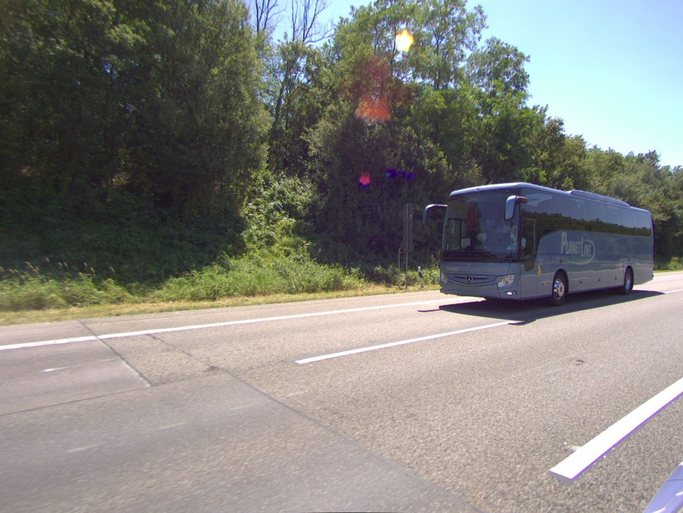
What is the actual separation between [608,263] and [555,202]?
14.2 ft

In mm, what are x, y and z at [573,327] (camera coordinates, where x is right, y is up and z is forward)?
(4691, -1386, 8447)

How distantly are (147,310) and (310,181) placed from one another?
54.7ft

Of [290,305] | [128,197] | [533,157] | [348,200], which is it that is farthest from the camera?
[533,157]

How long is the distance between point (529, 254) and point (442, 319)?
3.43 metres

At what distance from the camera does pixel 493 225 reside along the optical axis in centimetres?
1317

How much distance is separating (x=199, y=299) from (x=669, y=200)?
65112 millimetres

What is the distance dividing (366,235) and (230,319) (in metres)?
13.7

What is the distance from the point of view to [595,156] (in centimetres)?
4277

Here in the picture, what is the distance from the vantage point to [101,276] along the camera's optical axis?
13974 mm

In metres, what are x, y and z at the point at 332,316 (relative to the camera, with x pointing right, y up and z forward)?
(-0.21, -1.35, 9.92)

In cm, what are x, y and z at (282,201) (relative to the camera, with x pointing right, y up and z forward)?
(-324, 293, 2345)

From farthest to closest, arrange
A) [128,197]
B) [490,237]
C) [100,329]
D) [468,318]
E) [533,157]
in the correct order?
[533,157], [128,197], [490,237], [468,318], [100,329]

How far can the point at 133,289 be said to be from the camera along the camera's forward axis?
13.7 metres

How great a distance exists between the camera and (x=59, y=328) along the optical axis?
8491mm

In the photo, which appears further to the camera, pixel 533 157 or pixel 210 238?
pixel 533 157

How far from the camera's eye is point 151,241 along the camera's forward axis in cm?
1701

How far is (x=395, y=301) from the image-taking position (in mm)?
13024

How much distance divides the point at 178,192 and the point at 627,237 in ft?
60.7

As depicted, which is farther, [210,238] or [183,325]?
[210,238]

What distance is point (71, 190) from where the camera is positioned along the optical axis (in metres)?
16.9

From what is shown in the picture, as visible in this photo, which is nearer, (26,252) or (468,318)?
(468,318)

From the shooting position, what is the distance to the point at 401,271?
21.1m
